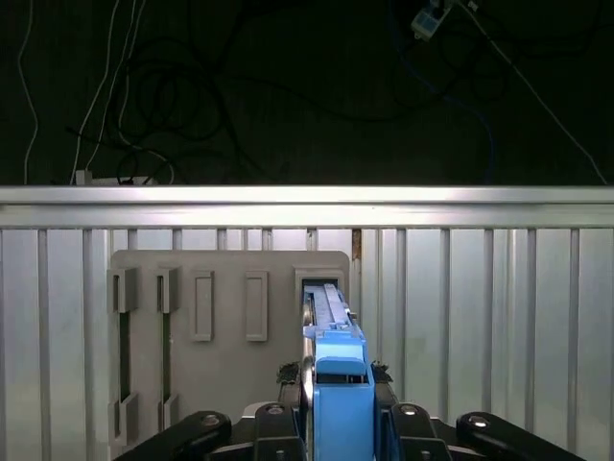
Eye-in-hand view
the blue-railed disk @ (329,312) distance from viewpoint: 18.7 centimetres
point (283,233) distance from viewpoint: 33.6 centimetres
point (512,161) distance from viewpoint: 116.4 centimetres
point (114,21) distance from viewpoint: 115.7 centimetres
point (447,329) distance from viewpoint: 34.1 centimetres
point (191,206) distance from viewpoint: 33.5 centimetres
